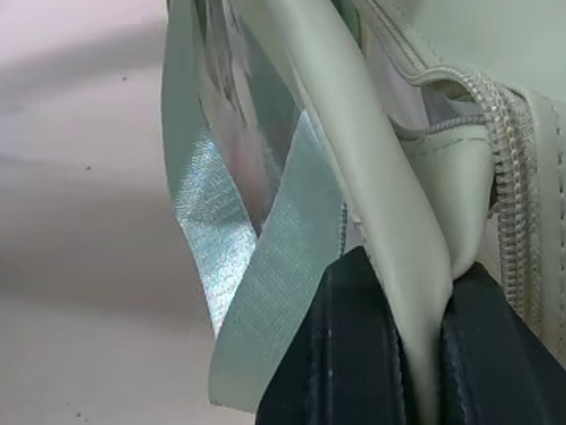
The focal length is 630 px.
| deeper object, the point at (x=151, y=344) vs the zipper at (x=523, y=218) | point at (x=151, y=344) |
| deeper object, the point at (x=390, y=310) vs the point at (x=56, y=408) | point at (x=56, y=408) |
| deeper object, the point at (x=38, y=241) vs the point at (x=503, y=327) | point at (x=38, y=241) |
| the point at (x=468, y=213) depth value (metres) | 0.08 |
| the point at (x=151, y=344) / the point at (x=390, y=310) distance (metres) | 0.21 |
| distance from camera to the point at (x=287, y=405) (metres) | 0.06 |
